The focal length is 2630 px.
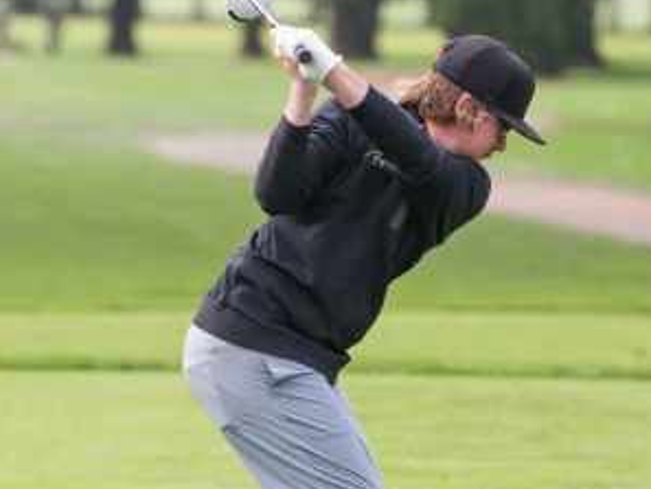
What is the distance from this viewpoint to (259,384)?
7.31m

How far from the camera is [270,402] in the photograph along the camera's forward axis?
288 inches

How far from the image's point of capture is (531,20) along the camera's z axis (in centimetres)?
6952

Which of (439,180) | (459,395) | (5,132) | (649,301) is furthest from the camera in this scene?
(5,132)

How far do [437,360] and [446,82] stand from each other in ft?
32.6

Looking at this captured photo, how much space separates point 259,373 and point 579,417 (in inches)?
293

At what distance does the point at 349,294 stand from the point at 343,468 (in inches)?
19.9

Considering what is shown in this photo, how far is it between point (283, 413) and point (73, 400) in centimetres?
770

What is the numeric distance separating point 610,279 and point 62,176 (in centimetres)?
1487

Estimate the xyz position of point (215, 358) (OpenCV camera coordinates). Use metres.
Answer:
(-0.31, 0.32, 7.36)

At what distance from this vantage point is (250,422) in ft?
24.2

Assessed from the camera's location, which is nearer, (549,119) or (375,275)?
(375,275)

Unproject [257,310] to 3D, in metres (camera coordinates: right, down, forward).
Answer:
(-0.19, 0.18, 7.28)

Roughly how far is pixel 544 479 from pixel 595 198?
22.2 metres

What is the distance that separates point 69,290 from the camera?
23047 mm

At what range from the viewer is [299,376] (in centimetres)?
731

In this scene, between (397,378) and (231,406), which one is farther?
(397,378)

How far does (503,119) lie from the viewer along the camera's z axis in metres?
7.26

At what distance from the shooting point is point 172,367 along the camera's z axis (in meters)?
16.7

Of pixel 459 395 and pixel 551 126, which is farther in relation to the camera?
pixel 551 126

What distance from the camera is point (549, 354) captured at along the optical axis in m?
17.7

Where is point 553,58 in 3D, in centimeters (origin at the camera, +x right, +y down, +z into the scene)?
(620, -506, 7150)

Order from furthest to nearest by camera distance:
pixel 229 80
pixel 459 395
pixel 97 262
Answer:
pixel 229 80 > pixel 97 262 > pixel 459 395
